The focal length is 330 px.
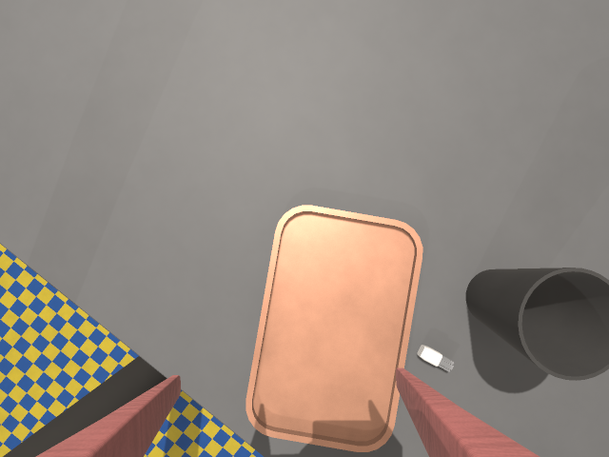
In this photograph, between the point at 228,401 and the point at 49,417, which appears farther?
the point at 49,417

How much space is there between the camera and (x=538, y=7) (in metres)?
0.367

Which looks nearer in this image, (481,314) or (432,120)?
(481,314)

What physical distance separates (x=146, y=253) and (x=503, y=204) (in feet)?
1.307

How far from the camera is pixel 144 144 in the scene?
1.194 ft

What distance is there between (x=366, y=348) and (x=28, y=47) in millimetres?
501

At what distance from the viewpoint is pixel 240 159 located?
364mm

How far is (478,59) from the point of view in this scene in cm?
36.6

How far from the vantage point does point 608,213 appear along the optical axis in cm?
36.3

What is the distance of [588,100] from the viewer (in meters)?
0.365

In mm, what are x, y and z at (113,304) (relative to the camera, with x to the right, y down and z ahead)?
(-209, 83, 361)

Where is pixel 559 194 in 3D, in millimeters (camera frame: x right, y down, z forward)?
(281, -37, 363)

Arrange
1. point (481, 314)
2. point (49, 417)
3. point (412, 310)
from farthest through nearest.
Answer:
1. point (49, 417)
2. point (412, 310)
3. point (481, 314)

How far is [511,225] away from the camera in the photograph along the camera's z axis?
1.190ft

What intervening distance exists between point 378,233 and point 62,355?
1270mm

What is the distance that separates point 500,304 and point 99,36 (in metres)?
0.492

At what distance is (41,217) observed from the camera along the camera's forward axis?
36.2 centimetres
